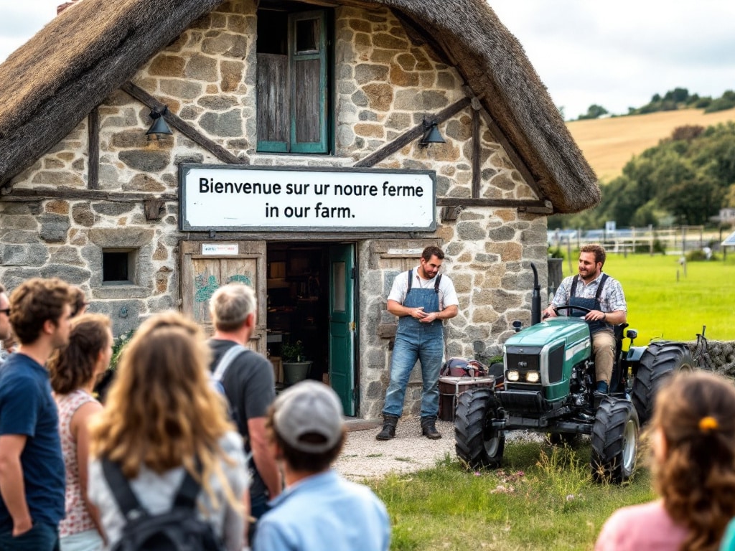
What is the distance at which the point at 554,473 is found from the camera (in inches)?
314

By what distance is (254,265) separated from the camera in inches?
406

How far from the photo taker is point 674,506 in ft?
9.53

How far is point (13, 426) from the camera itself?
12.3 feet

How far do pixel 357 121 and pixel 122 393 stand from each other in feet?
27.3

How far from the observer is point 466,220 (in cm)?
1165

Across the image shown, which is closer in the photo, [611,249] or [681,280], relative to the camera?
[681,280]

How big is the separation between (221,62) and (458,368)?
4000 mm

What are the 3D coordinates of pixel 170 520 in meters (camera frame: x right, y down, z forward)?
(-0.52, 0.65, 2.76)

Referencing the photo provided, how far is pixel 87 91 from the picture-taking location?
8995 millimetres

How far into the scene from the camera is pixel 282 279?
1409 cm

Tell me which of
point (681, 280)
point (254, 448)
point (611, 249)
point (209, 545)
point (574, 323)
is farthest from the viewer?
point (611, 249)

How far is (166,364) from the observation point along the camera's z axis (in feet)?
9.40

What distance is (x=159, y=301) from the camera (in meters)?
9.86

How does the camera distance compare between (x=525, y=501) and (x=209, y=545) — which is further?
(x=525, y=501)

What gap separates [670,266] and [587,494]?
36.2m

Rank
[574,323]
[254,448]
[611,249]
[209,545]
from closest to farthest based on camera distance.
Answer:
[209,545], [254,448], [574,323], [611,249]

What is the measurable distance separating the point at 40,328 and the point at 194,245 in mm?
6026

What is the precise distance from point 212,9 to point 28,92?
6.43ft

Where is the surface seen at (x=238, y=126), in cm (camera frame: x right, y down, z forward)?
(-128, -148, 1030)

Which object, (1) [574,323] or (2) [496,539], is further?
(1) [574,323]

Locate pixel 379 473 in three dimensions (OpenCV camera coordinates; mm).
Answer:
(97, 1629, 8606)

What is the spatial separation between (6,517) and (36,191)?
5725mm
